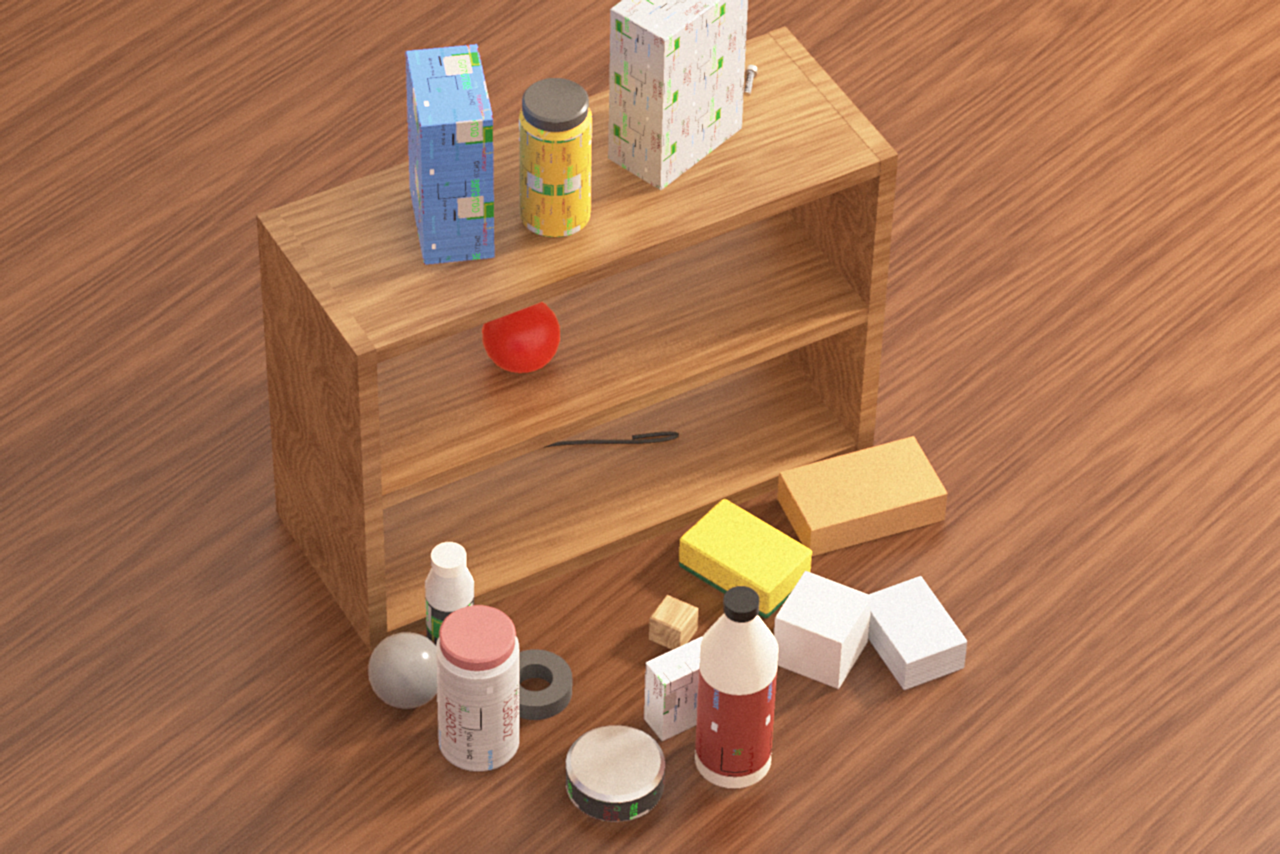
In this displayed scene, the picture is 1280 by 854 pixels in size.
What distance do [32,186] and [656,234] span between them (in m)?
0.845

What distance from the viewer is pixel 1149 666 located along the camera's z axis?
365.3 cm

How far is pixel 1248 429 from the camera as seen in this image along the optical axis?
3859mm

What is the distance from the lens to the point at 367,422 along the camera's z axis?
3.440 metres

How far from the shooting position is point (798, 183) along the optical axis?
3.534 m

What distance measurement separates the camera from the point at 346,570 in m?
3.625

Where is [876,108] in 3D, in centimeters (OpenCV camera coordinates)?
(24.0, -32.3, 416.4)

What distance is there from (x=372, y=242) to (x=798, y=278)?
0.439 m

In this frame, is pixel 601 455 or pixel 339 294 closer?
pixel 339 294

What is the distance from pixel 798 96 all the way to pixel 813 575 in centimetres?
42.4

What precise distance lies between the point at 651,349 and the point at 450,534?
0.853ft

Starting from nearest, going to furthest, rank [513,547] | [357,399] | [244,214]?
[357,399] < [513,547] < [244,214]

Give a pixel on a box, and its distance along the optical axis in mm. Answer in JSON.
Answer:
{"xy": [450, 154], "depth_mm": 3370}

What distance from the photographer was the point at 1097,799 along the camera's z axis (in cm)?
354.6

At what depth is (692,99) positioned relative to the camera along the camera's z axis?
3.488 m

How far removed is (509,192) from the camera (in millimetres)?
3520

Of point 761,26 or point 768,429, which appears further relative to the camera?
point 761,26

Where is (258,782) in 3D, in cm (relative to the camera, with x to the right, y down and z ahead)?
(-32.9, 30.7, 354.2)
